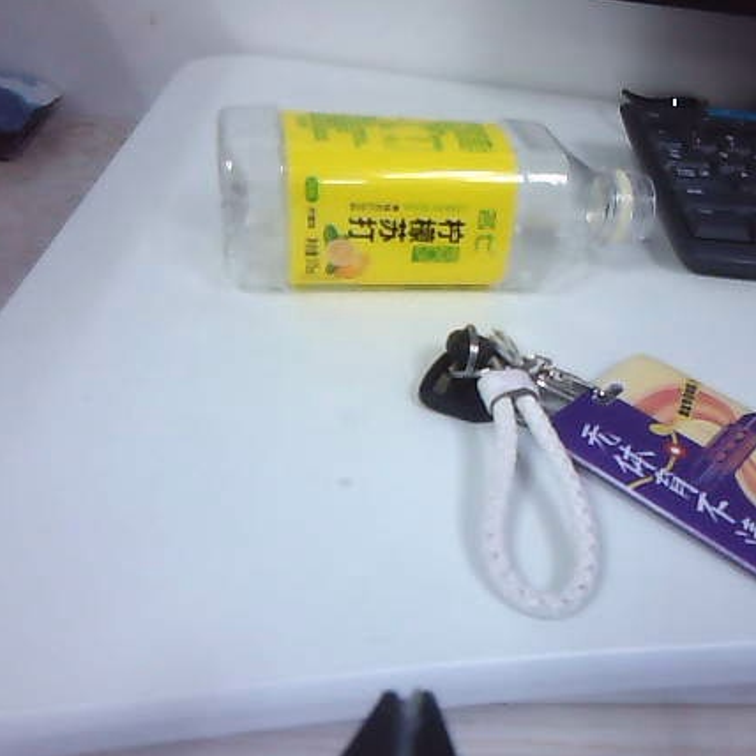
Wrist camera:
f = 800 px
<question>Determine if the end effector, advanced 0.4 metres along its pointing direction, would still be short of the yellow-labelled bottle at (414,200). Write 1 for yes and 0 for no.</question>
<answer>0</answer>
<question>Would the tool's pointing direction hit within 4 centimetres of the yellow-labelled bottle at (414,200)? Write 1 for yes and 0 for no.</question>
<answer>1</answer>
